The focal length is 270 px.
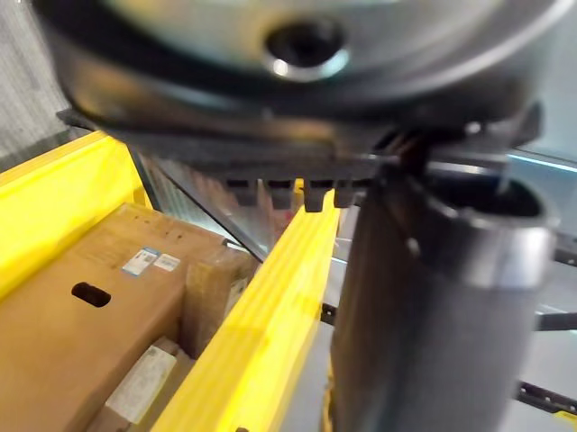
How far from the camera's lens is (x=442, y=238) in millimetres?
42

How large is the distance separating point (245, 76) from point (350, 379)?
71 millimetres

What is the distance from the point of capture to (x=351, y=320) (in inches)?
2.71

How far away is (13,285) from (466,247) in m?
0.72

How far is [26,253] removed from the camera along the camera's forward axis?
49.4 cm

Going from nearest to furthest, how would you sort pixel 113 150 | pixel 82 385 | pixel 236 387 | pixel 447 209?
pixel 447 209 < pixel 236 387 < pixel 82 385 < pixel 113 150

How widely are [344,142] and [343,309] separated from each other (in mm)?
48

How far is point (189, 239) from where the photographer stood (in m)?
0.55

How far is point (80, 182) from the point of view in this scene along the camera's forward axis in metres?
0.55

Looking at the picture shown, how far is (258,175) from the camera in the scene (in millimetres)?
75

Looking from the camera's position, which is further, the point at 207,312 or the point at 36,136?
the point at 36,136

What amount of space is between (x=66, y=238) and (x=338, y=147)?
0.69 metres

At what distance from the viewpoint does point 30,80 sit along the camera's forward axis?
1.973 feet

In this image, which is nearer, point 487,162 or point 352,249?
point 487,162

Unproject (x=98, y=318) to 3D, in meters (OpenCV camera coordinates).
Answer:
(-0.335, 0.143, 0.449)

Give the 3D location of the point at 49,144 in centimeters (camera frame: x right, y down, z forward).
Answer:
(-64.1, -22.6, 68.1)

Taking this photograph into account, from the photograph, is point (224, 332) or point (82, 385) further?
point (82, 385)

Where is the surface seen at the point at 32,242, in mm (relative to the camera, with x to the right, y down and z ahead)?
(-500, 19, 498)

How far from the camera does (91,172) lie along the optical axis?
0.56 metres

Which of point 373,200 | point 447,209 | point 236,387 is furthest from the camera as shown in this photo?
point 236,387

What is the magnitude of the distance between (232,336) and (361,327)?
0.24 meters

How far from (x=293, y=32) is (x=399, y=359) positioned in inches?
2.30

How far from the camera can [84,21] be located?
1.52 inches
